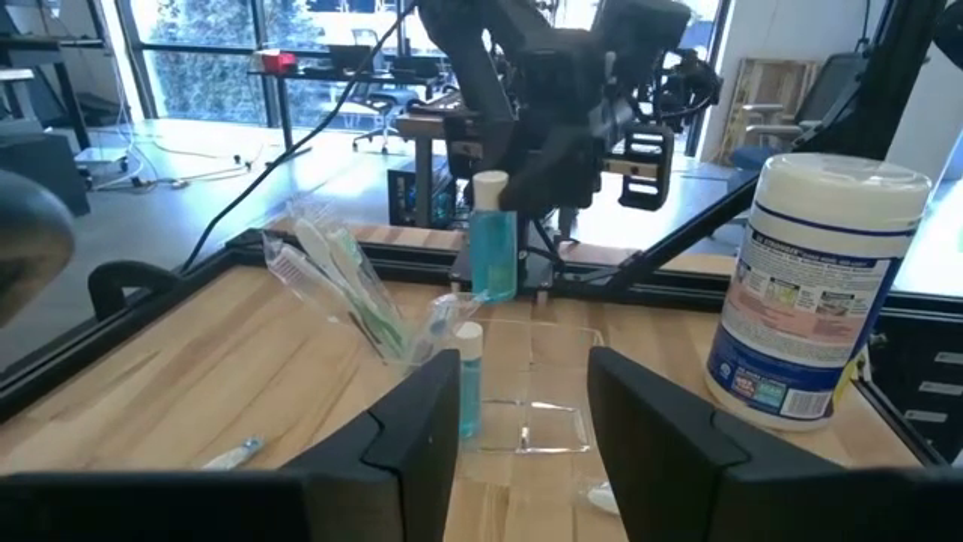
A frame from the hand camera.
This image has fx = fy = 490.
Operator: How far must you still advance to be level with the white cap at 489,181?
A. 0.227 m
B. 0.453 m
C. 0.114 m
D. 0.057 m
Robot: A
